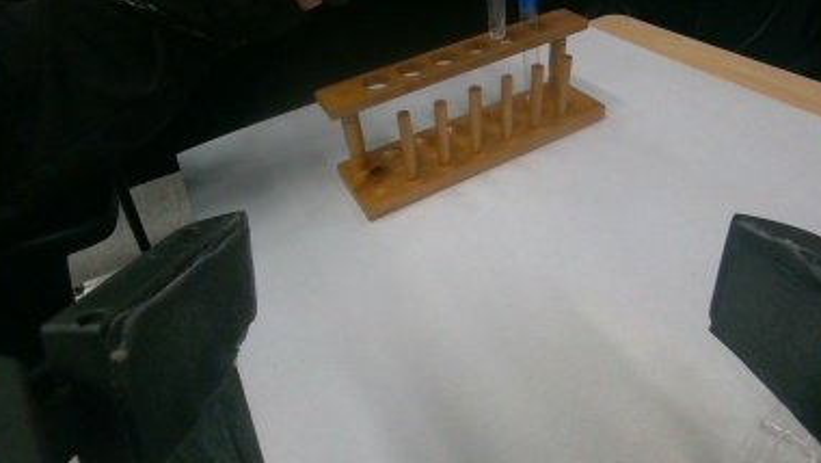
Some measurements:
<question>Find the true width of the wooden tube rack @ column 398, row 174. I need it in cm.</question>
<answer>About 10.1 centimeters.</answer>
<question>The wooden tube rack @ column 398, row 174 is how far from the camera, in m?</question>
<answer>About 0.382 meters.</answer>
